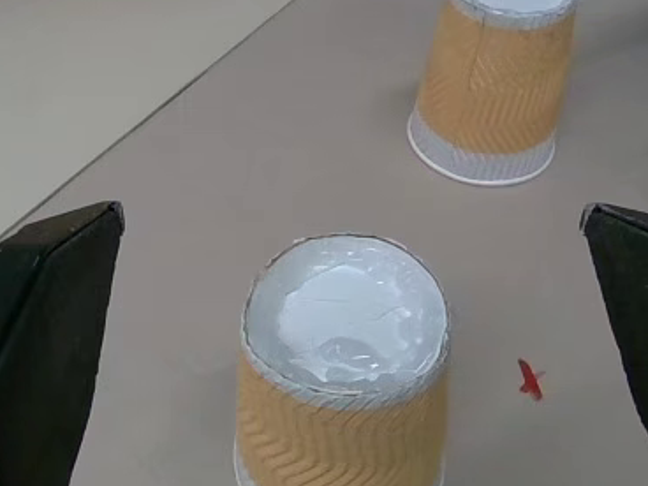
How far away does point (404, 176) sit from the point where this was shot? Maybe 0.321 metres.
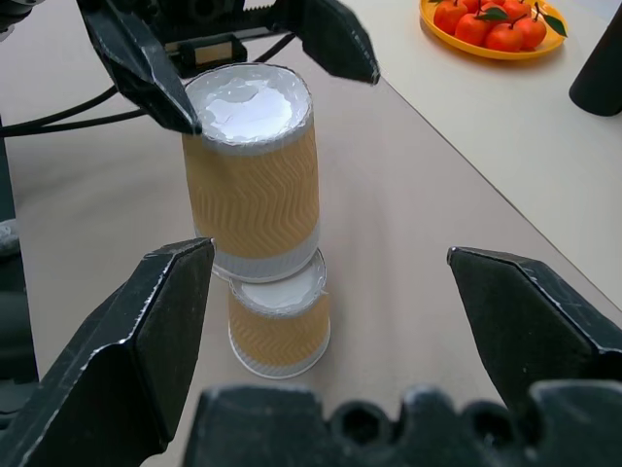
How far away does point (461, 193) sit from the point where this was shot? Maybe 0.350 metres.
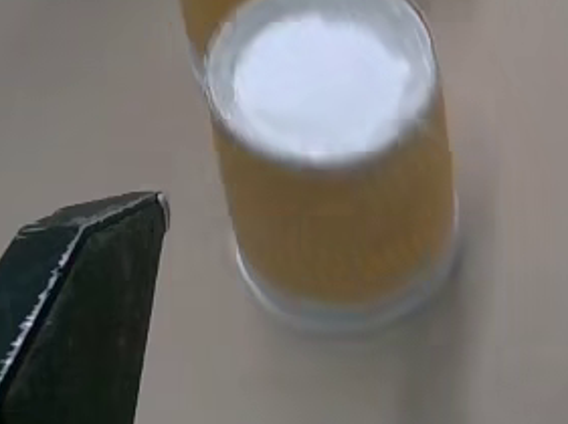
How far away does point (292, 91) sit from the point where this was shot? Maybe 0.177 metres.
